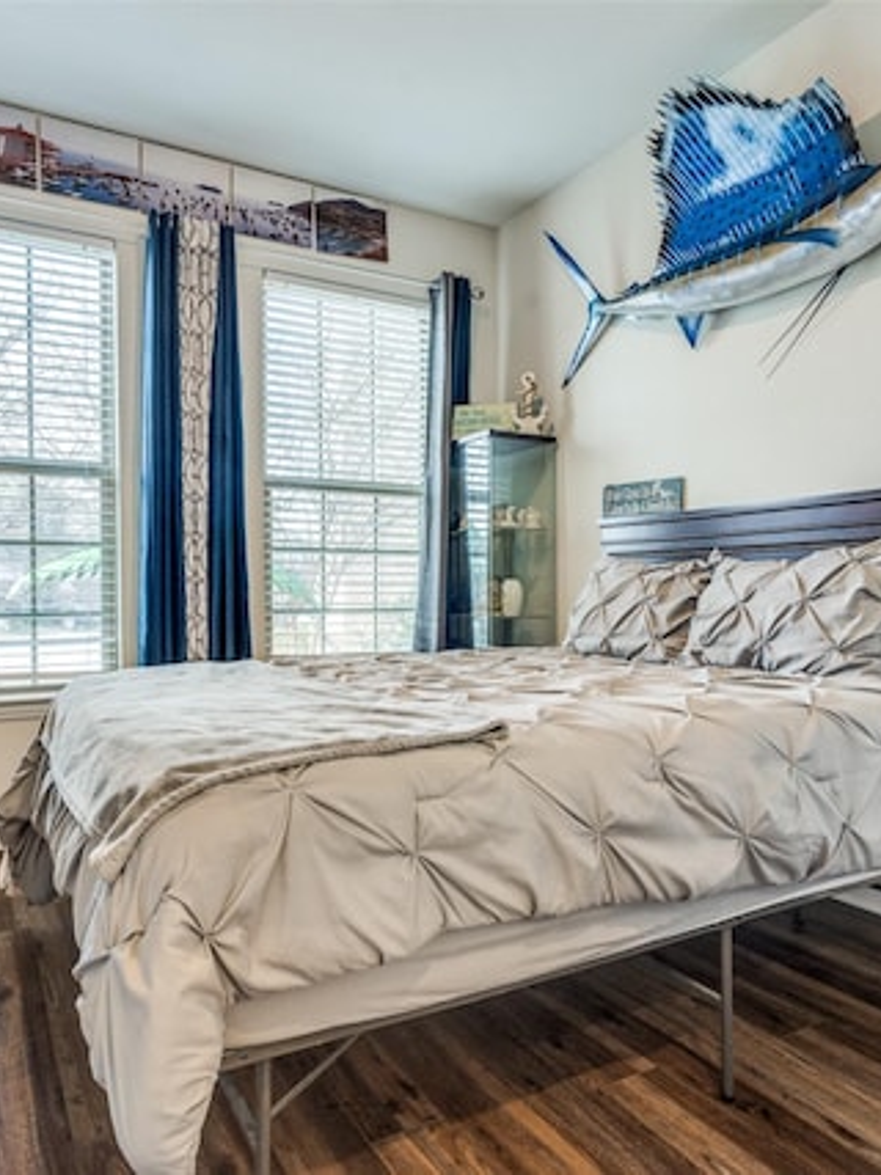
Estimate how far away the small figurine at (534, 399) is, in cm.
401.2
